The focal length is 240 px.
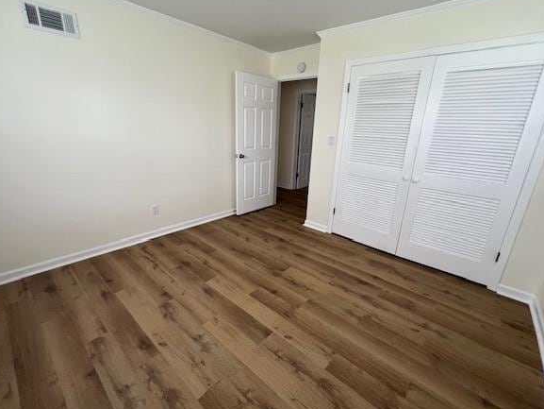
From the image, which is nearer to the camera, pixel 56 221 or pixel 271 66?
pixel 56 221

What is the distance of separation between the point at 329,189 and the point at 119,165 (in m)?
2.42

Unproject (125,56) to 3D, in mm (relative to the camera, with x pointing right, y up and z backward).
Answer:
(-1427, 1449, -2341)

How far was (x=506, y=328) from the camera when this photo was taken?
1736 millimetres

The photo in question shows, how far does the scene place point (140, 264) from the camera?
7.83 ft

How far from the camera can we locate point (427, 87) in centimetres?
218

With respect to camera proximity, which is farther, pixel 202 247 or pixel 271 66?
pixel 271 66

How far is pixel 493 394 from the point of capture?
1288 mm

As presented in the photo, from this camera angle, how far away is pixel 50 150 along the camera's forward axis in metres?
2.09

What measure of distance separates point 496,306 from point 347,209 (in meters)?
1.57

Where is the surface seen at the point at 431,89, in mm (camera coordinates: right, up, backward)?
(1461, 1054, -2163)

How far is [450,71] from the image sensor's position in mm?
2055

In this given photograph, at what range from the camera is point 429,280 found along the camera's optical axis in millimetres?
2274

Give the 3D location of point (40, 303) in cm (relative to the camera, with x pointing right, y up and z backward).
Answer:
(-175, -75, -183)

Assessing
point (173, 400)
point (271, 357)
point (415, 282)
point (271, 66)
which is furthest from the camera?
point (271, 66)

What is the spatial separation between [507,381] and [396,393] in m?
0.69

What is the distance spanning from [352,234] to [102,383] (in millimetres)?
2624

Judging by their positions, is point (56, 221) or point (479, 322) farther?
point (56, 221)

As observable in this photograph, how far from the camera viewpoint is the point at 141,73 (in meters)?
2.47

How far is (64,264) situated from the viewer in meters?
2.33

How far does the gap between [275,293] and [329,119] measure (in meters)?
2.10

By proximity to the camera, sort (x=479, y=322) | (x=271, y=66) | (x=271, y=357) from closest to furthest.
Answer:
(x=271, y=357)
(x=479, y=322)
(x=271, y=66)

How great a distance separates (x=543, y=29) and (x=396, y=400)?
2.68 m
